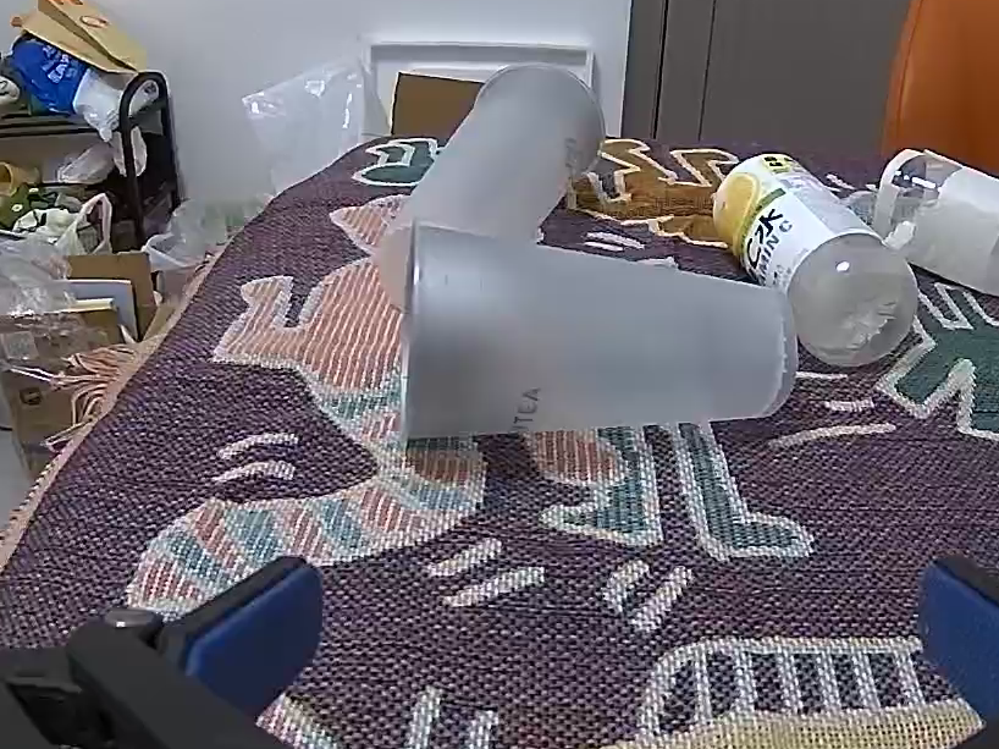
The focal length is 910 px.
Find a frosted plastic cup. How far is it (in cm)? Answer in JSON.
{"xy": [523, 334], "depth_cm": 31.5}
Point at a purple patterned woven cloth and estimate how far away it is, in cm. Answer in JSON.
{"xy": [666, 615], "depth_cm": 28.4}
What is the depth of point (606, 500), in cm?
33.0
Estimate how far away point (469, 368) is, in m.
0.308
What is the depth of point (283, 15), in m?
1.690
